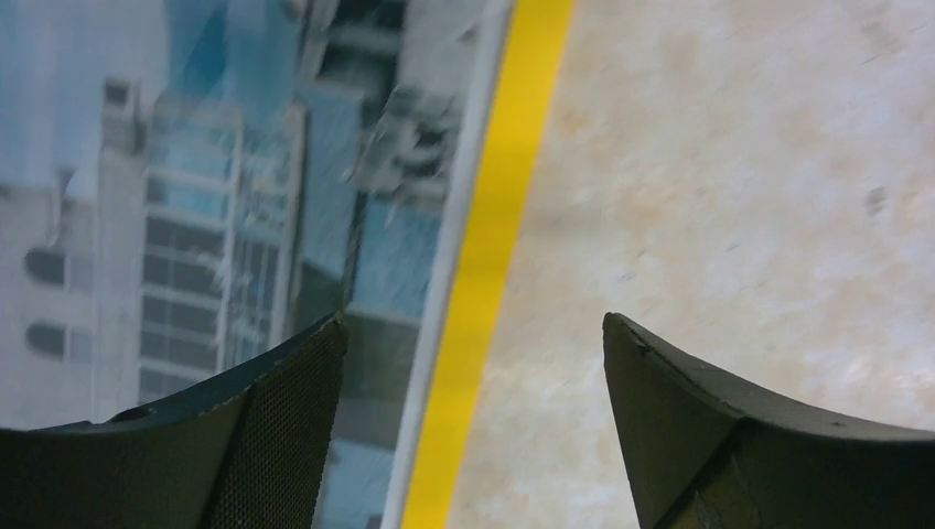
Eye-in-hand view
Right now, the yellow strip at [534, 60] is 4.2 in from the gripper tips.
